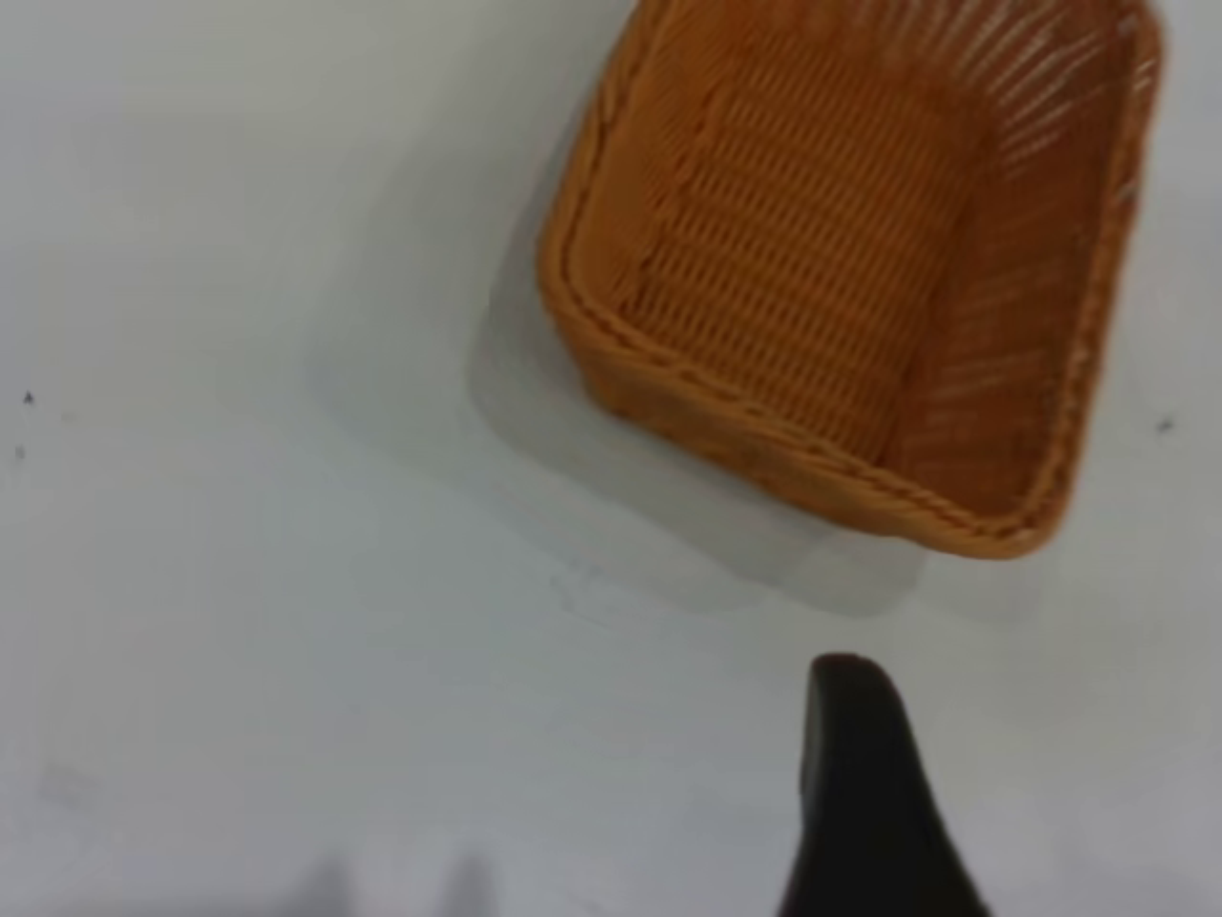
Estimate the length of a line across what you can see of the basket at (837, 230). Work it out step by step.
Actual size ≈ 20.6 cm
Opposite edges: (567, 171), (1113, 291)
Size in pixels = √((1113 - 567)² + (291 - 171)²) = 559 px
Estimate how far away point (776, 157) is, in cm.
51.2
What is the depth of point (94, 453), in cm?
40.5
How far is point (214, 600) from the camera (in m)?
0.397
